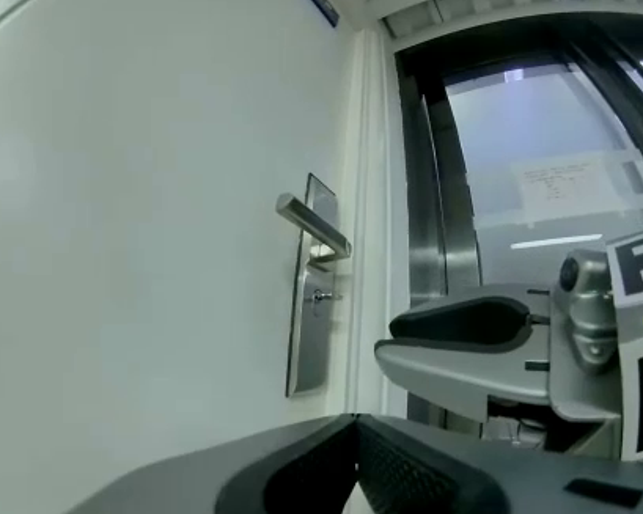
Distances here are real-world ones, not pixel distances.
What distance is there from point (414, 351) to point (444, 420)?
58.3 centimetres

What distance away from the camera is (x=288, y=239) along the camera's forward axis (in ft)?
1.04

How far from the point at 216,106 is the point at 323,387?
38.5 centimetres

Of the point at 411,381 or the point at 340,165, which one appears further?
the point at 340,165

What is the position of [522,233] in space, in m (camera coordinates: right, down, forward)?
(0.560, -0.088, 0.535)

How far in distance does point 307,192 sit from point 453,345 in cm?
30.3

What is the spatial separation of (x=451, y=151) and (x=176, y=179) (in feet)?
2.87

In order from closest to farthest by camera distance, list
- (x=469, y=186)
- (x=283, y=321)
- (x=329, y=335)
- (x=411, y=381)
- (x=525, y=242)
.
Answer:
(x=411, y=381), (x=283, y=321), (x=329, y=335), (x=525, y=242), (x=469, y=186)

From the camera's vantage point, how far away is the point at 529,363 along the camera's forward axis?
80mm

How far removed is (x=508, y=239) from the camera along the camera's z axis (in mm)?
556

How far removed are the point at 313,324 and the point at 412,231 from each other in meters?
0.45

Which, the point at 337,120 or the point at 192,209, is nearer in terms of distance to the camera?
the point at 192,209

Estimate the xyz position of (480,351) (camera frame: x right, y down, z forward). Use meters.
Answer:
(0.080, 0.046, 0.097)

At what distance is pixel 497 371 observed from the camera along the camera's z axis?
0.08 meters

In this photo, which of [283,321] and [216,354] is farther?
[283,321]

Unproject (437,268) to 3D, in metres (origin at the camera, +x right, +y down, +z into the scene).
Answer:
(0.294, 0.022, 0.557)

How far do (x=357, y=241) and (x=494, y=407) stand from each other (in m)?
0.33

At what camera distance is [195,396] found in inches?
7.22

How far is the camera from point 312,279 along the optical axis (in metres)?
0.32

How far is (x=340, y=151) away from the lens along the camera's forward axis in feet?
1.49

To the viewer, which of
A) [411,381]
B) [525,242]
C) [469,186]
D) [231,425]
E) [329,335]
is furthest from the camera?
[469,186]

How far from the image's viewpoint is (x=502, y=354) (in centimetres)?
9.0

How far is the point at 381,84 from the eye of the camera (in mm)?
618
